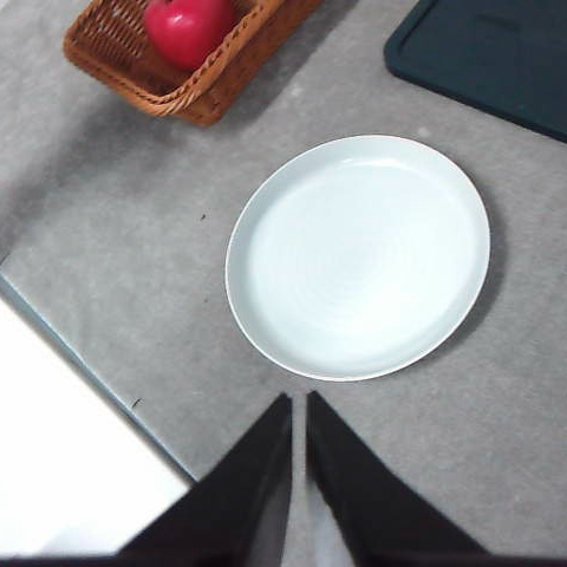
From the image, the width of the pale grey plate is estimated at 18 cm.
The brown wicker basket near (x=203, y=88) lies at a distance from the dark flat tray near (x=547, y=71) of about 26 cm.
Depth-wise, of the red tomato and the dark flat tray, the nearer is the dark flat tray.
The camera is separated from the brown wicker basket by 42 cm.
